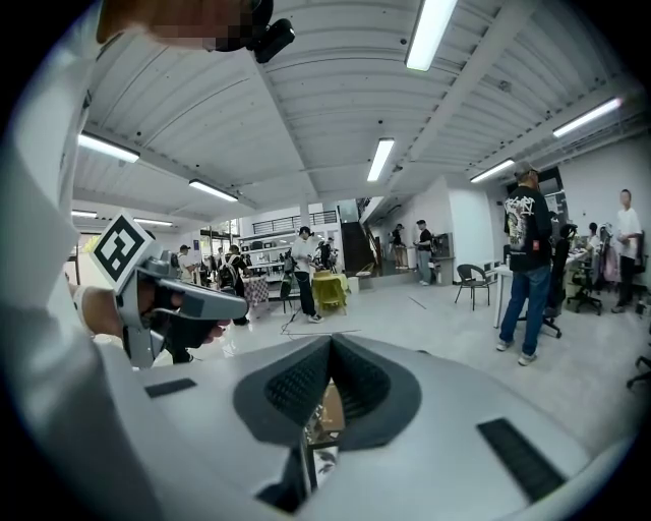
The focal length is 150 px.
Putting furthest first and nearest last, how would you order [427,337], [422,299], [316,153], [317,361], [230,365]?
[422,299], [316,153], [427,337], [317,361], [230,365]

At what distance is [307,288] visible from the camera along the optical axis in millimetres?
2476

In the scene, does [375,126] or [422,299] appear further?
[422,299]

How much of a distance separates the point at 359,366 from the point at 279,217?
4699 millimetres

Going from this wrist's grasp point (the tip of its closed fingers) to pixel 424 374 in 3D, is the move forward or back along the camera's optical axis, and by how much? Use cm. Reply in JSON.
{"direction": "back", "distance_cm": 6.3}

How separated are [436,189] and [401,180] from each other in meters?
1.017

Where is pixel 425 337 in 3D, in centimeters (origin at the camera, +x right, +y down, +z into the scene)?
(114.2, 96.4, 156.2)

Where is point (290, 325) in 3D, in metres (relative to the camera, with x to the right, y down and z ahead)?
(-0.685, 1.128, 2.396)

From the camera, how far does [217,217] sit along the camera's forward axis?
4.000 m

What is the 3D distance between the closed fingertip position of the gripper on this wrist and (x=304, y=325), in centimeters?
252.3

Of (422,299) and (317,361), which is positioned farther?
(422,299)

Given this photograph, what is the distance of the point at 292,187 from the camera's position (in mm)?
3377

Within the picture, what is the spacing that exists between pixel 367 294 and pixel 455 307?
1.929 meters

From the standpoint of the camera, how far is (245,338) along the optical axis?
1982 mm

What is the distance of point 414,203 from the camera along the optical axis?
14.526 feet

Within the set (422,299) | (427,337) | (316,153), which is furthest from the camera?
(422,299)

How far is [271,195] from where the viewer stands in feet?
11.847

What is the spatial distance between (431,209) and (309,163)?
3.395m

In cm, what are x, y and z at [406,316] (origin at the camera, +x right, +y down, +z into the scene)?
(117.5, 92.8, 217.5)

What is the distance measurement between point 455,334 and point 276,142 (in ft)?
11.440

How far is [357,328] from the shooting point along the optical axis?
82.59 inches

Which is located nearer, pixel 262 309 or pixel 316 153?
pixel 316 153

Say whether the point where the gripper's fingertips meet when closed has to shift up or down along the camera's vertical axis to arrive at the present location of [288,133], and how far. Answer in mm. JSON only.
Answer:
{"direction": "up", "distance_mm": 1726}

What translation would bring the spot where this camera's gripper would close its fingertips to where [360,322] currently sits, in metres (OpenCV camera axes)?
(0.463, 0.950, 2.156)

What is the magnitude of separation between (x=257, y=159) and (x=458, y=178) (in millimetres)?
4539

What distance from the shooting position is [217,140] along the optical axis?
1516 mm

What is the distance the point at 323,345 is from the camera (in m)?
0.094
